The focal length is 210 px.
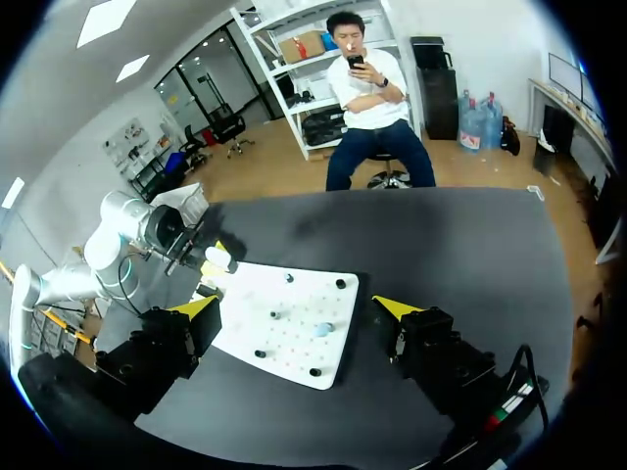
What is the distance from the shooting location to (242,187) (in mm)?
2285

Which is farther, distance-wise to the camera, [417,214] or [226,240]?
[226,240]

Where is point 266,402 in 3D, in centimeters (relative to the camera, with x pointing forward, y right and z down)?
(19.5, -4.5, 22.7)

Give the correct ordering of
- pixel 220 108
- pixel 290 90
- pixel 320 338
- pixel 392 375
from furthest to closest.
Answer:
pixel 220 108 → pixel 290 90 → pixel 320 338 → pixel 392 375

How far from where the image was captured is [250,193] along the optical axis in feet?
6.944

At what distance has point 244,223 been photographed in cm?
46.3

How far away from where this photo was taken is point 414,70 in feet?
4.475

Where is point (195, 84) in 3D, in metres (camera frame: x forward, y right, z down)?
(3.339, -2.370, -3.200)

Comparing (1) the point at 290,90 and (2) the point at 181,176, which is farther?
(2) the point at 181,176

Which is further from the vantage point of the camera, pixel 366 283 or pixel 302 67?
pixel 302 67

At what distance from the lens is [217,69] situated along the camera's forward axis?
337.4 centimetres

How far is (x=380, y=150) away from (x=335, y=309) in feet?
3.699

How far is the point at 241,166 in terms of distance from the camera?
2.696 meters

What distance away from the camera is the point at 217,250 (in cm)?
33.8

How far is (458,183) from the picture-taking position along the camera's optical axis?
117.2cm

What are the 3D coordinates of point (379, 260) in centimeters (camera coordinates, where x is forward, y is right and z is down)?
(28.1, 11.1, 4.7)

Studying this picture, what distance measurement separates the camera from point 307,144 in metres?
2.038

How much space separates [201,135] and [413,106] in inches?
179.57

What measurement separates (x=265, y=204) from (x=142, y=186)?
4168mm

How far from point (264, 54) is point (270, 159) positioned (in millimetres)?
1325

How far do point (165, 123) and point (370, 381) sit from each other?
5.247m

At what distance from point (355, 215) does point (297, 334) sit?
21.7cm

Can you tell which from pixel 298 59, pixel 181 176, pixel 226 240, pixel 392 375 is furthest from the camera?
pixel 181 176
